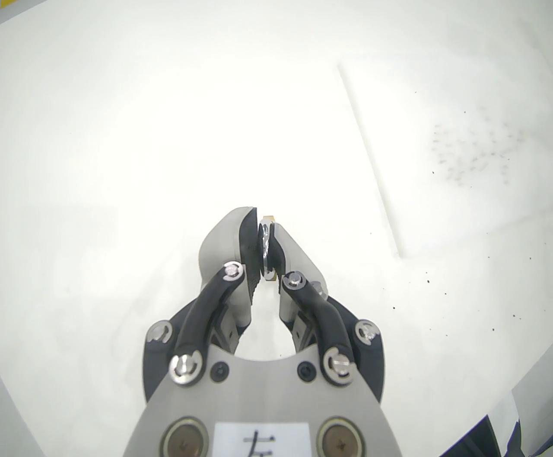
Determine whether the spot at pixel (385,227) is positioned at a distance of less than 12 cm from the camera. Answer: No.
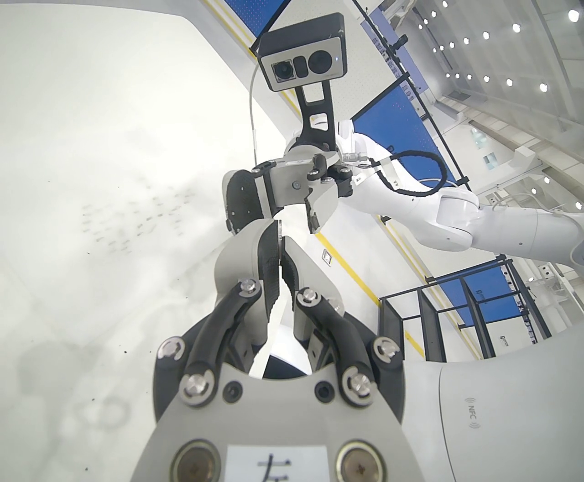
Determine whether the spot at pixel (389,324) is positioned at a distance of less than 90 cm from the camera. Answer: No.
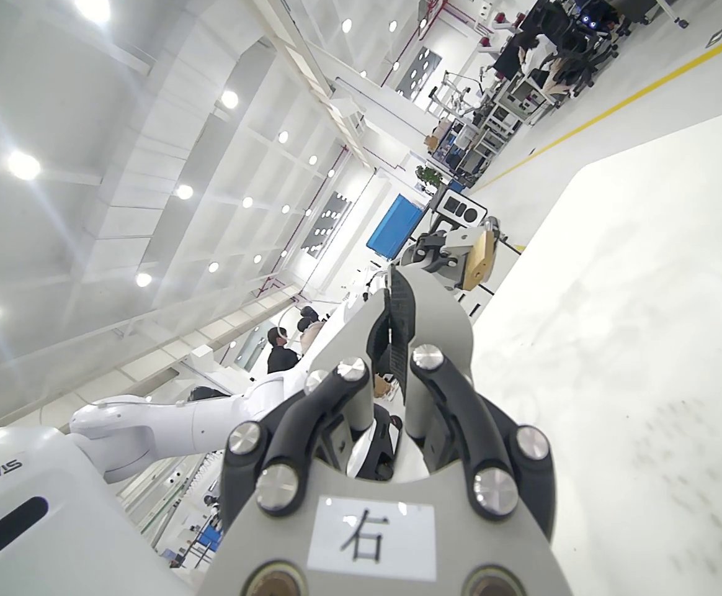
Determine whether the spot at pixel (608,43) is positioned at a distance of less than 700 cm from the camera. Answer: Yes.
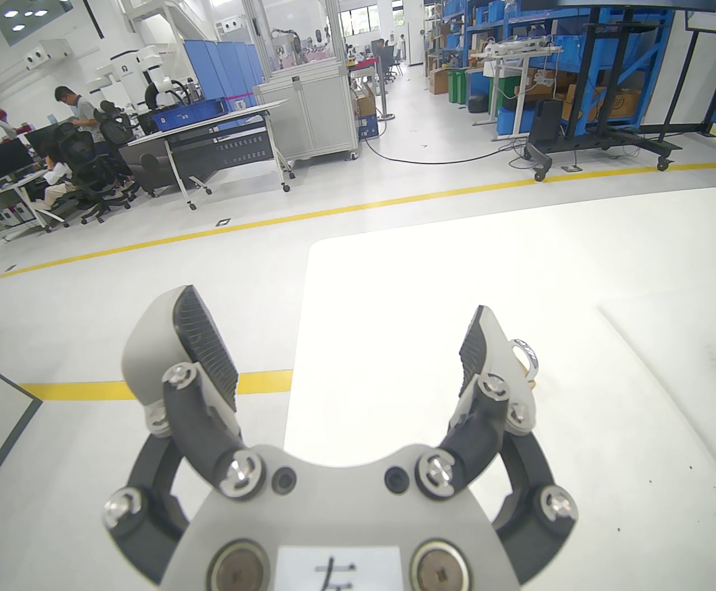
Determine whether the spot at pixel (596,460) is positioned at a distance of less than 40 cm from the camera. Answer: Yes.
